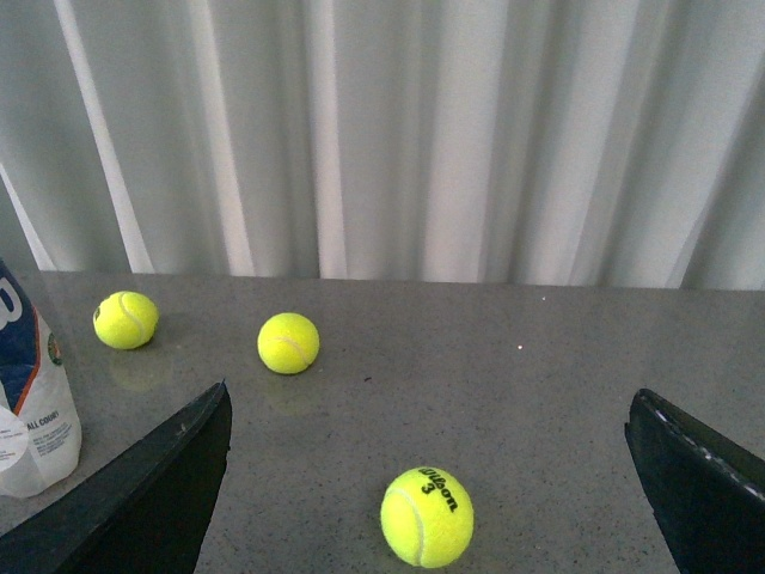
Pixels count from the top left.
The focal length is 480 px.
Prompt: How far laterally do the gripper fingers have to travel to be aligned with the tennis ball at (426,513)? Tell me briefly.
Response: 2.0 centimetres right, more or less.

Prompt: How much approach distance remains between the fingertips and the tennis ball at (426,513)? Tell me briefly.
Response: Looks like 12.5 centimetres.

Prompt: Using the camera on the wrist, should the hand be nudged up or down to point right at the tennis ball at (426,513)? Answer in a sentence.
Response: Move down in the image.

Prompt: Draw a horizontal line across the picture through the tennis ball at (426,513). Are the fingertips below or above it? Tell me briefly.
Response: The fingertips appear above the tennis ball at (426,513) in the picture.

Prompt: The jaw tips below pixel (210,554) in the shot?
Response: No.

